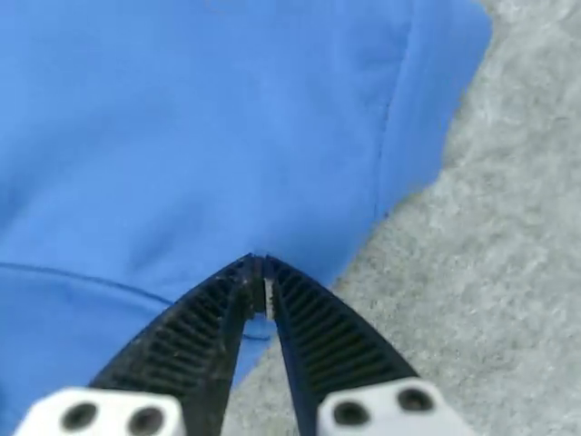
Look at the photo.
From where the picture was taken, the spot at pixel (383,122) is about 127 mm away.
The estimated distance from the spot at pixel (72,123) to the spot at pixel (383,122) is 94 mm.
The spot at pixel (56,238) is at a depth of 133 mm.
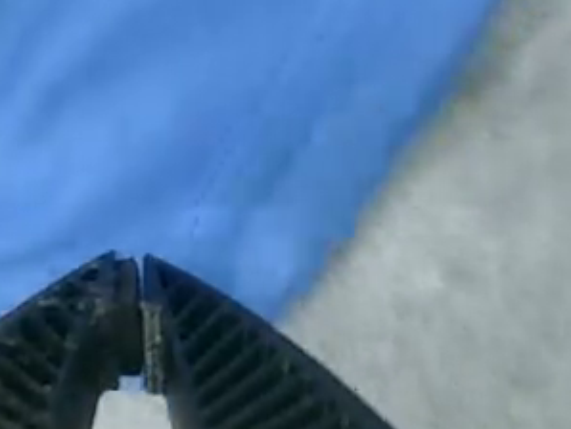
From where the picture was taken, the spot at pixel (412,158) is about 162 mm away.
The estimated distance from the spot at pixel (276,2) to the spot at pixel (504,117) is 46 mm.
The spot at pixel (276,2) is at a depth of 145 mm.
